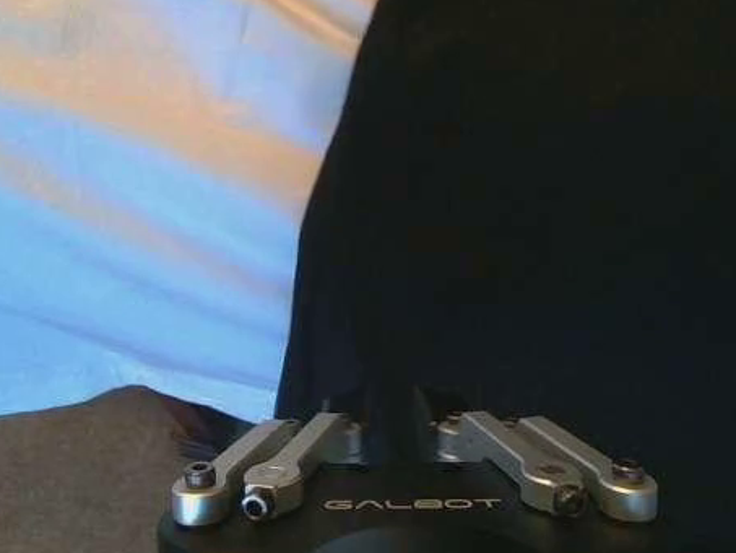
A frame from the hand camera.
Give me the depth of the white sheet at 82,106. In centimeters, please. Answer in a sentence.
The z-distance from the camera to the white sheet at 82,106 is 25.6 cm.
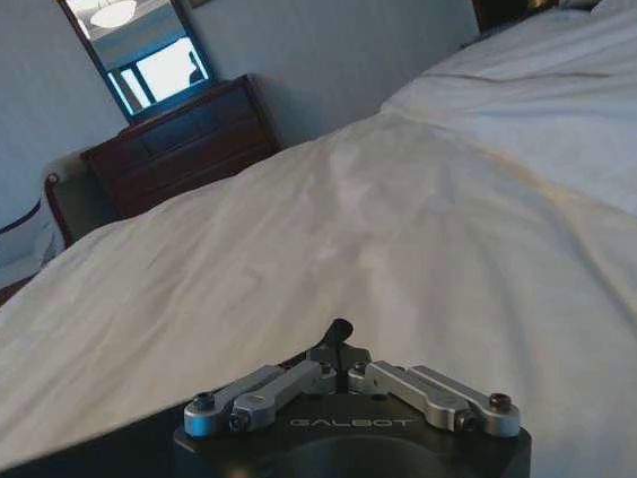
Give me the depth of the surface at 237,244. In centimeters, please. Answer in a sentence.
The z-distance from the camera to the surface at 237,244 is 73.5 cm.
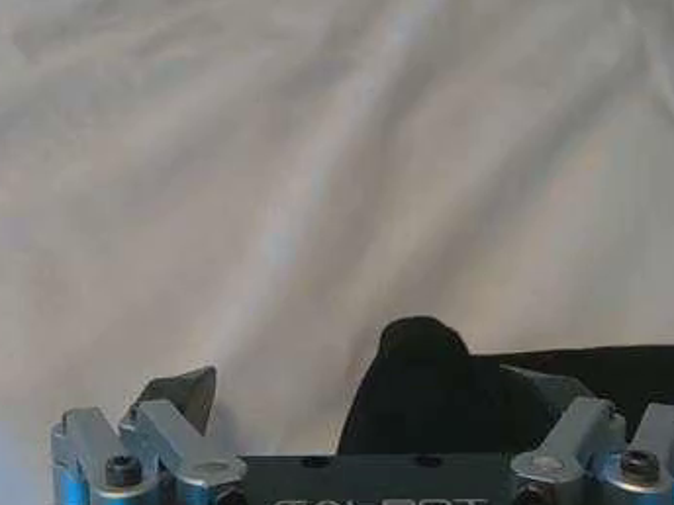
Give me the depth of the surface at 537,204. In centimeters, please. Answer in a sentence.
The z-distance from the camera to the surface at 537,204 is 37.5 cm.
